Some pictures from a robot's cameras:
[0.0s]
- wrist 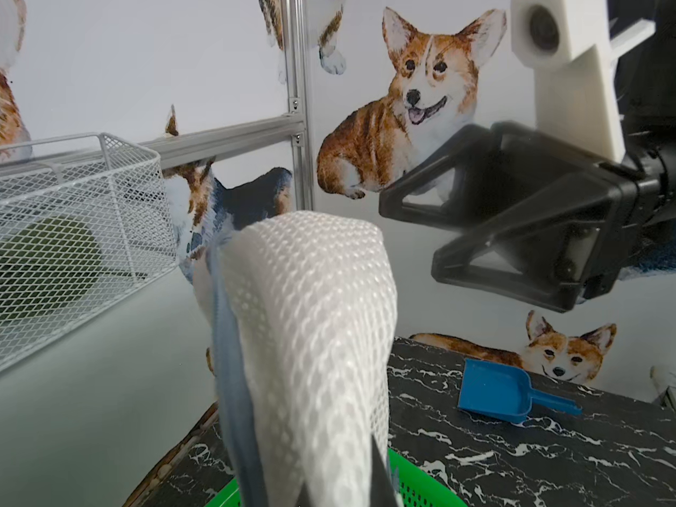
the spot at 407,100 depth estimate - 26.0 in
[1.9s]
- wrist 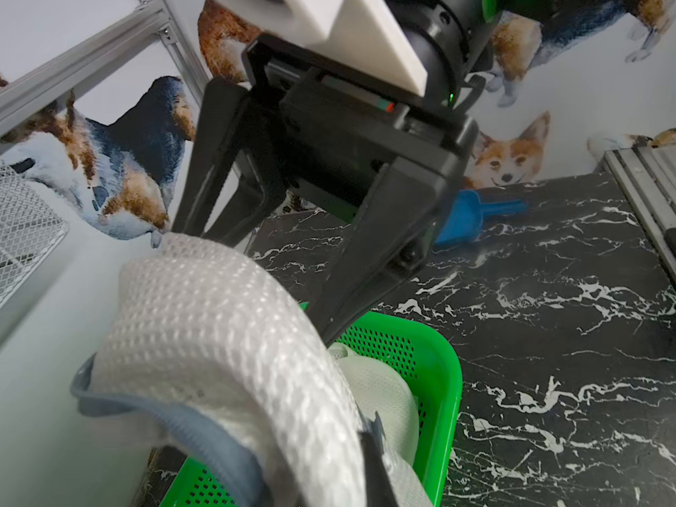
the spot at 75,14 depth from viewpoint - 19.8 in
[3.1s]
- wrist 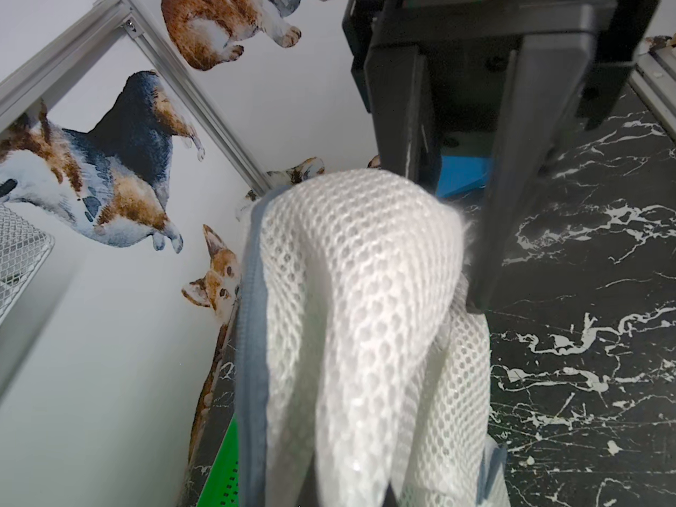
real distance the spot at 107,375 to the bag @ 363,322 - 20.5 in
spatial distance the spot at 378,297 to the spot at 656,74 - 28.9 in
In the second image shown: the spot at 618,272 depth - 19.8 in
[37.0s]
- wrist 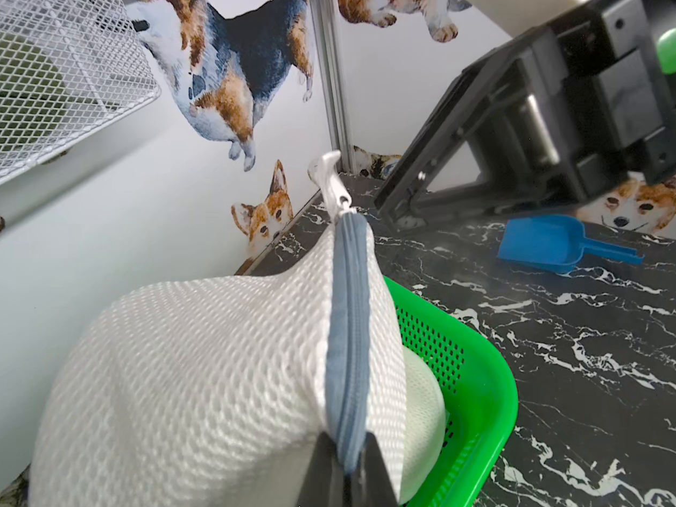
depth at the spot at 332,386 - 3.7 in
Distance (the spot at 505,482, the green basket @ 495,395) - 3.9 in
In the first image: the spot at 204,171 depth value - 22.4 in
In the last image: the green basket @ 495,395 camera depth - 13.3 in
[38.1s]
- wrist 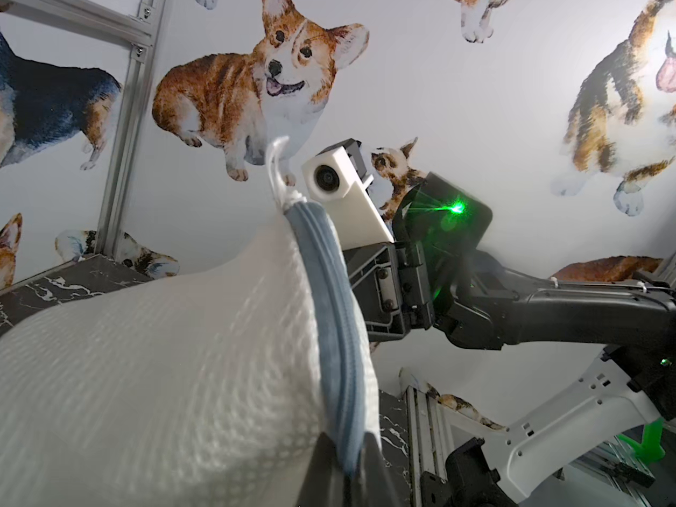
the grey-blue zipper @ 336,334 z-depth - 4.0 in
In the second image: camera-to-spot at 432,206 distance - 4.9 in
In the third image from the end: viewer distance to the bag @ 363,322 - 3.2 in
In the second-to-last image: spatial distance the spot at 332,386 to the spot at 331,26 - 28.4 in
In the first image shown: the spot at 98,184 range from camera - 11.5 in
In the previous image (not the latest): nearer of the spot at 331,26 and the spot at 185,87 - the spot at 185,87
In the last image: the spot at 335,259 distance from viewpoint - 4.6 in
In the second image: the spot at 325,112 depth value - 5.4 in
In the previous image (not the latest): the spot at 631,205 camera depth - 23.9 in
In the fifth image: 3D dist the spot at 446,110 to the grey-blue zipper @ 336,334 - 24.6 in
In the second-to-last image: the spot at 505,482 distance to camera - 14.4 in
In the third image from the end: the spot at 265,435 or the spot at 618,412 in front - the spot at 265,435
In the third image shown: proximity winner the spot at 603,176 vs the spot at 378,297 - the spot at 378,297
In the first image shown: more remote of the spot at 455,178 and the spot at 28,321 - the spot at 28,321
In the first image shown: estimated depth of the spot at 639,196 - 6.9 in
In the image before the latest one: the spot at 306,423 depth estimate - 3.9 in
